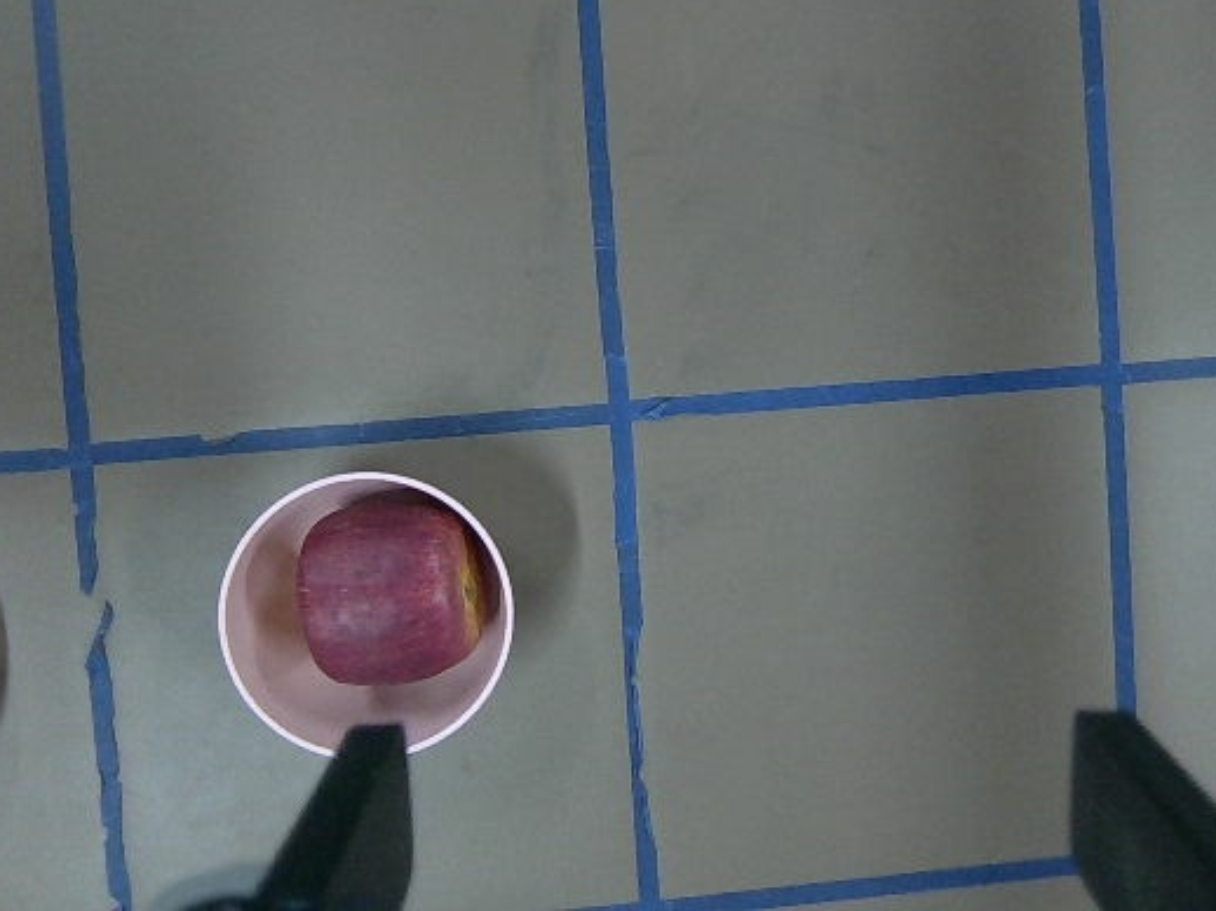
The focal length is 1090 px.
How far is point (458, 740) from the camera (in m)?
0.507
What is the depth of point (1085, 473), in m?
0.518
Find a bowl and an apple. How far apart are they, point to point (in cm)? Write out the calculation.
Bowl: pixel (311, 710), depth ≈ 47.1 cm
Apple: pixel (390, 564), depth ≈ 43.4 cm
Offset across the image ≈ 8.2 cm
Depth offset = 47.1 − 43.4 = 3.7 cm
Distance = √(offset across the image² + depth offset²) = √(8.2² + 3.7²) = 9.0 cm
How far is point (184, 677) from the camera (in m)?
0.498
